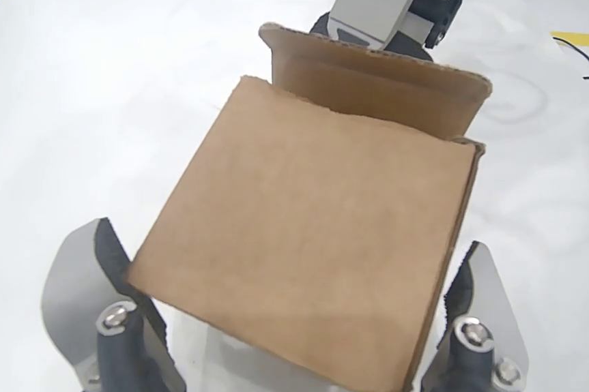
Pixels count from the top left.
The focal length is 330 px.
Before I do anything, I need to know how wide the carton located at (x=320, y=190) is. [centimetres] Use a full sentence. Side to side, the width of the carton located at (x=320, y=190) is about 8.9 cm.
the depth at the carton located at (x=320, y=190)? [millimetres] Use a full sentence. The carton located at (x=320, y=190) has a depth from the camera of 104 mm.
